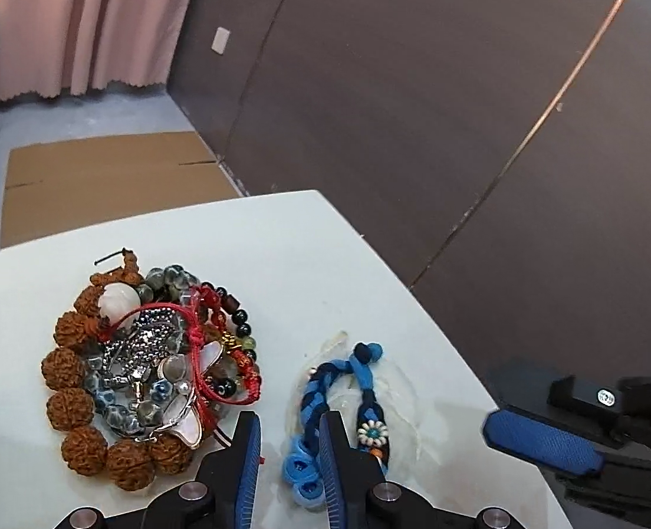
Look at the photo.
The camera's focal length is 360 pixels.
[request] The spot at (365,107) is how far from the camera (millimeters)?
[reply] 681 mm
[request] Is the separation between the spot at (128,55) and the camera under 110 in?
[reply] yes
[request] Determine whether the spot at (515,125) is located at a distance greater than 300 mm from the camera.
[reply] yes
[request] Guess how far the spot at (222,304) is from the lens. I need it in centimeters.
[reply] 16 cm
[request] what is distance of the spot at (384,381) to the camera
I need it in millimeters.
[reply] 190 mm
